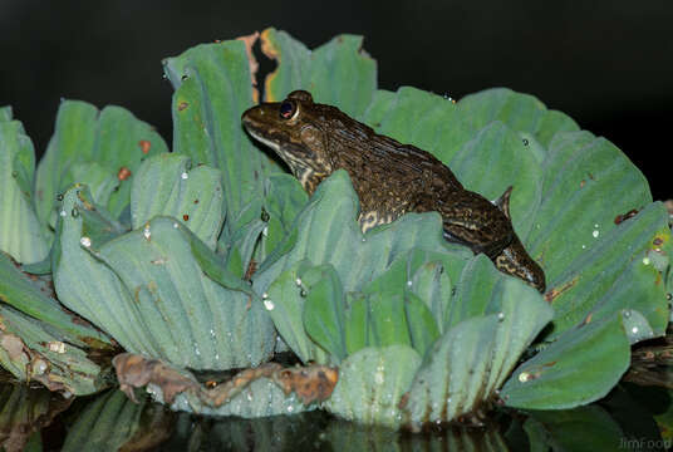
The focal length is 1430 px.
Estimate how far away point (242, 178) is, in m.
0.433
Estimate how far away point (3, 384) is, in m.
0.396
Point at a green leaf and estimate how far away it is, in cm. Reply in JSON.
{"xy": [158, 296], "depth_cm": 37.8}
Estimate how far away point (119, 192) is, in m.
0.448
